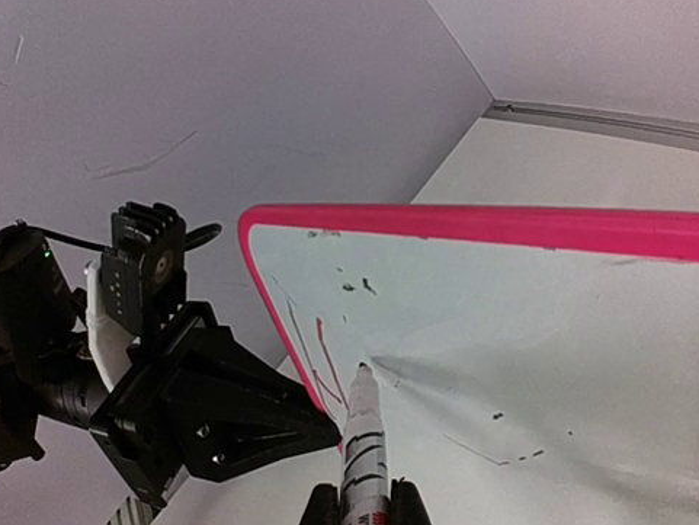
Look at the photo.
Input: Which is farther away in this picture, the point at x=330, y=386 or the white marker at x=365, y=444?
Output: the point at x=330, y=386
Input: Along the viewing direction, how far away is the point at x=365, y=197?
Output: about 619 mm
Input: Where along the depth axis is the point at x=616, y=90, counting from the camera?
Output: about 467 mm
